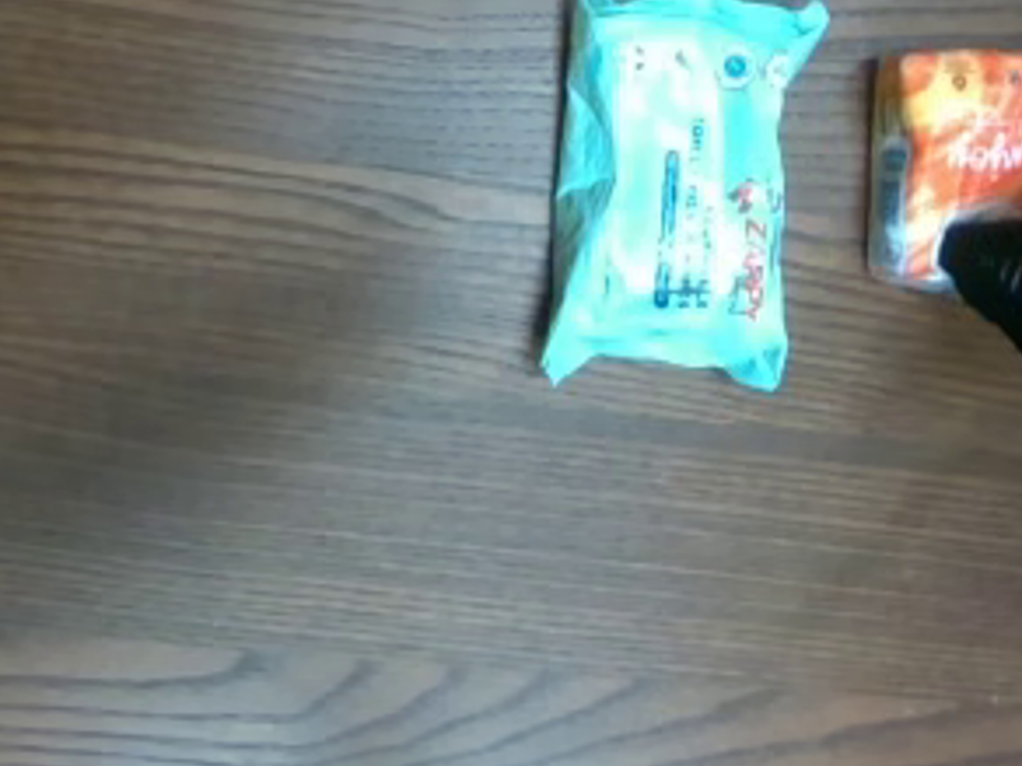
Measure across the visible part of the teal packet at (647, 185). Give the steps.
Actual size ≈ 7.0 cm
Endpoints: (559, 174), (782, 202)
Apparent size = sqrt((782 - 559)^2 + (202 - 174)^2) = 225 px
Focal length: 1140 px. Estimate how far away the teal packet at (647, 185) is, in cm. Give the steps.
Distance = focal length * actual size / apparent size = 1140 * 7.0 / 225 = 35.5 cm
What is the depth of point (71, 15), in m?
0.355
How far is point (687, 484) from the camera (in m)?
0.386
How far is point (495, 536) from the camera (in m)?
0.381
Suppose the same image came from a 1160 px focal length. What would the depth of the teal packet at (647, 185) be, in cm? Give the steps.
Distance = focal length * actual size / apparent size = 1160 * 7.0 / 225 = 36.1 cm
